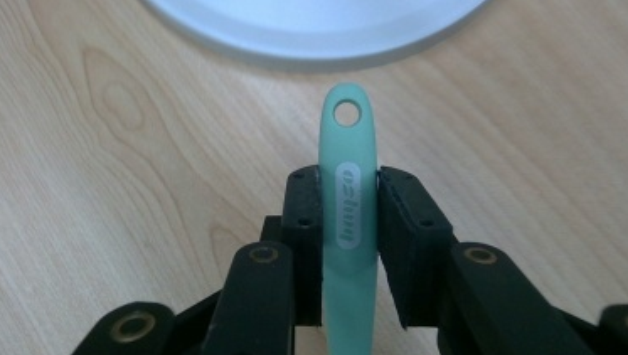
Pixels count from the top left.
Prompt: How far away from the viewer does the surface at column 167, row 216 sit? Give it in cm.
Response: 14.8

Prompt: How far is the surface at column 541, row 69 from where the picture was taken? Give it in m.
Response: 0.156

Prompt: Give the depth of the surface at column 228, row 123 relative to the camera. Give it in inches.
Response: 6.1

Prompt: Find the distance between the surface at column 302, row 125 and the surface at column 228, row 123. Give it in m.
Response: 0.031

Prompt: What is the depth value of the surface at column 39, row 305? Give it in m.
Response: 0.143

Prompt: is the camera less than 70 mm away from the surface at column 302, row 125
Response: No.

